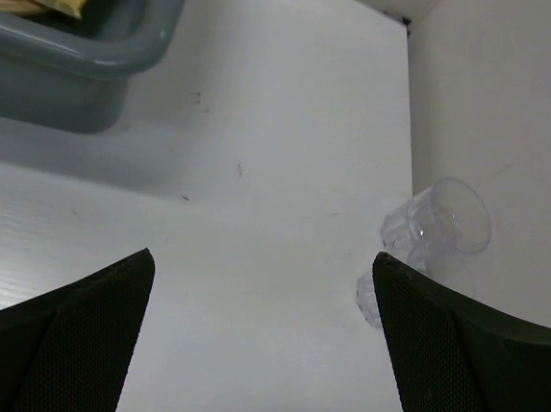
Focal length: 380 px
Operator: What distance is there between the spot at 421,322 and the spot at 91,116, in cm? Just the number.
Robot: 31.3
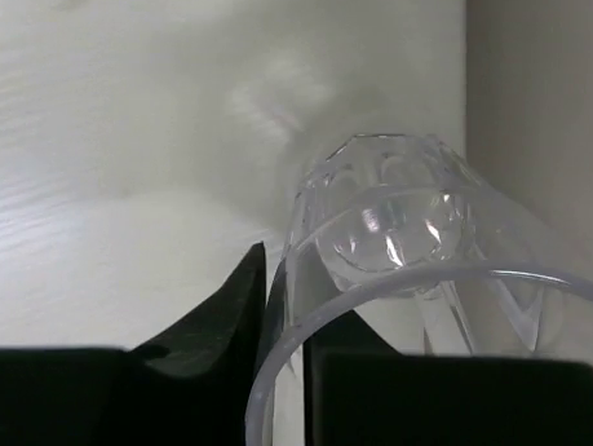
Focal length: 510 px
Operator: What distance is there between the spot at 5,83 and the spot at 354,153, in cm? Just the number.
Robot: 11.0
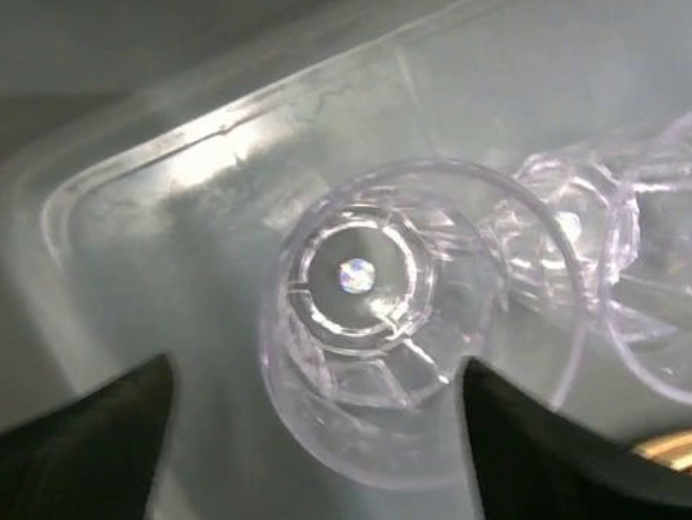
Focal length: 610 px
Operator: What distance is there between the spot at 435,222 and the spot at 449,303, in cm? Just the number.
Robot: 3.4
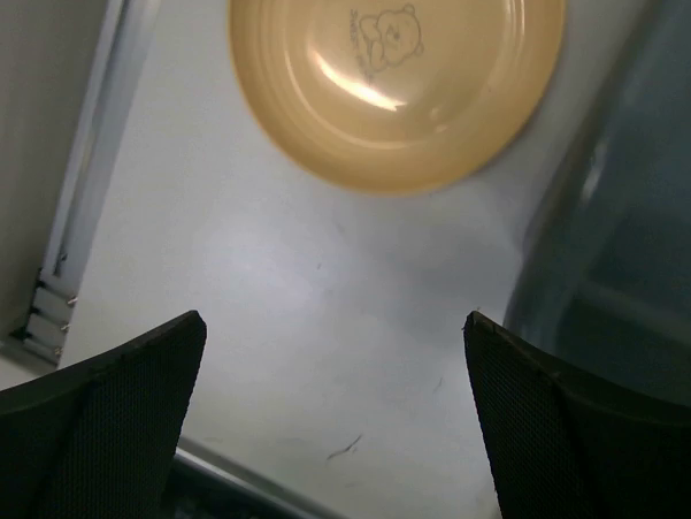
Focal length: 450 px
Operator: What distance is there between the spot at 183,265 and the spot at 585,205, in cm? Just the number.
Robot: 29.5
